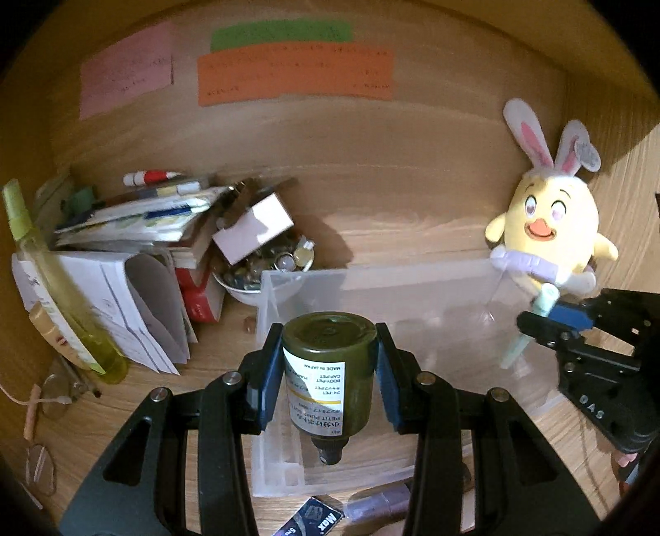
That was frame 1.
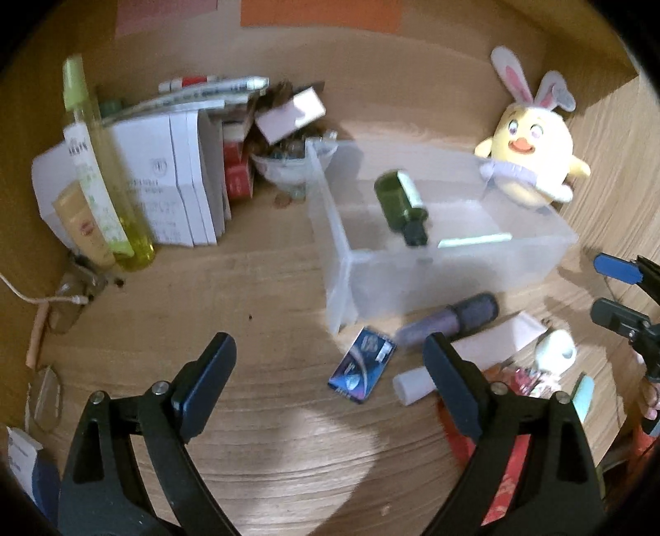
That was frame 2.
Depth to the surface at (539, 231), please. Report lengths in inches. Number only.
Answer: 8.5
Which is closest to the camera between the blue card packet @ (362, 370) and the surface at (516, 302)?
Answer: blue card packet @ (362, 370)
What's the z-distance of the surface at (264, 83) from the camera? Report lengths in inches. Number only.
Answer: 7.1
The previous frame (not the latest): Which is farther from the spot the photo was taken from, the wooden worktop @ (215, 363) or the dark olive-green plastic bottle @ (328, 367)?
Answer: wooden worktop
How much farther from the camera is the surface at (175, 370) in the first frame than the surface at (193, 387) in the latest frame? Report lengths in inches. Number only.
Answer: 4.8
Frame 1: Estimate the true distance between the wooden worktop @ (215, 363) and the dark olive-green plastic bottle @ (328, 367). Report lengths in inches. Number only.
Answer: 6.9
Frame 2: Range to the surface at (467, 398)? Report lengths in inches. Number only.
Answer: 2.6
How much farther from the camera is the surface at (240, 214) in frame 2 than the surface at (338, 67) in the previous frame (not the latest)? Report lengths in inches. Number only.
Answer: 2.6
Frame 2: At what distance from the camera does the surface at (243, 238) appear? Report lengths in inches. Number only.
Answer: 9.5
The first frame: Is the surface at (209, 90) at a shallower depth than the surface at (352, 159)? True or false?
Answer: True.
